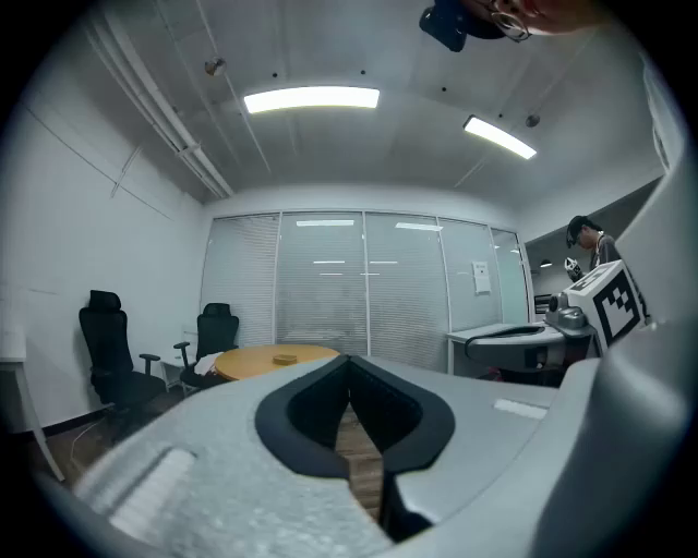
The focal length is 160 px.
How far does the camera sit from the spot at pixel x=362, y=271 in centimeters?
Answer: Looks like 204cm.
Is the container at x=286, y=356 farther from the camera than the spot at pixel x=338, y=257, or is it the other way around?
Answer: The spot at pixel x=338, y=257, by depth.
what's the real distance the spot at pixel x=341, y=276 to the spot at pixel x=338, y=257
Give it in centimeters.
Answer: Somewhere around 24cm.
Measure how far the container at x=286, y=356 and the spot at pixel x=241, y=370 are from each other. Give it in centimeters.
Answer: roughly 33cm
